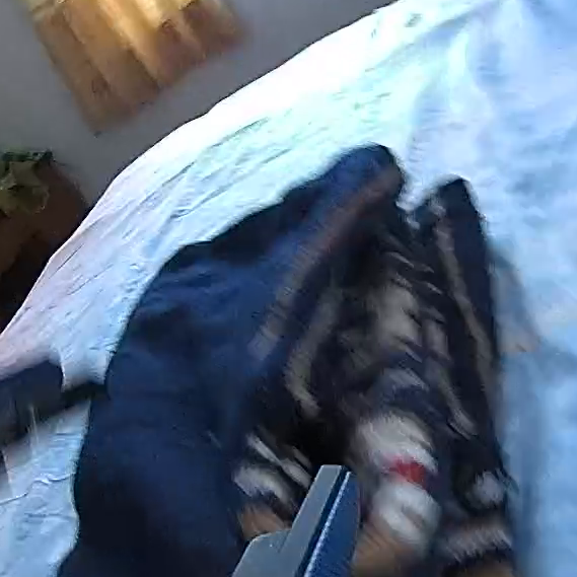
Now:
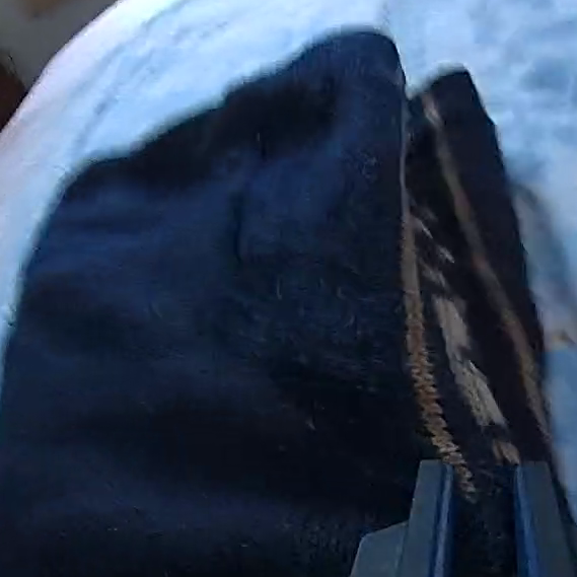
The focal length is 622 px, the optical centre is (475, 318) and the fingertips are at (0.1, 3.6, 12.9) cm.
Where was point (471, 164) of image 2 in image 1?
[461, 241]
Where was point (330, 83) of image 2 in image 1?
[334, 175]
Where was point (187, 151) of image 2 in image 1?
[253, 238]
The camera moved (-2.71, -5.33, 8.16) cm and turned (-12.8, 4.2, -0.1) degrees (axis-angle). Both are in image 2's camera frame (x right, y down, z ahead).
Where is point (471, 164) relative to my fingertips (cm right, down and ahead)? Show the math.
Same point in image 1: (461, 241)
Lens distortion: small
With the camera's turn undone = (461, 241) rotated by (12.8, -4.2, 0.1) degrees = (413, 93)
Disparity in y = 93 - 164 = -71 px
Pixels from centre = 93 - 318 = -225 px
Depth = (focal length * move down - pixels from centre * move ahead) / disparity = (622 * (-5.33) - (-225) * 8.16) / (-71) = (-3315.26 - (-1836)) / (-71) = -1479.26 / (-71) = 20.8 cm
Right of the camera ~ -0.2 cm
Down from the camera ~ -5.3 cm
From the fingertips = (right, down, depth) - fingertips = (-0.2, -5.3, 20.8) - (0.1, 3.6, 12.9) = (-0.3, -8.9, 7.9) cm
Between the fingers? no
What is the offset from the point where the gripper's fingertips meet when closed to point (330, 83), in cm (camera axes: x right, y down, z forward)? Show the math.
Same point in image 1: (334, 175)
Lens distortion: too large to triangulate
Depth by eye ~ 19.1 cm
Right of the camera ~ -4.8 cm
Down from the camera ~ -7.8 cm
From the fingertips = (right, down, depth) - fingertips = (-4.8, -7.8, 19.1) - (0.1, 3.6, 12.9) = (-4.9, -11.4, 6.2) cm
Between the fingers? no
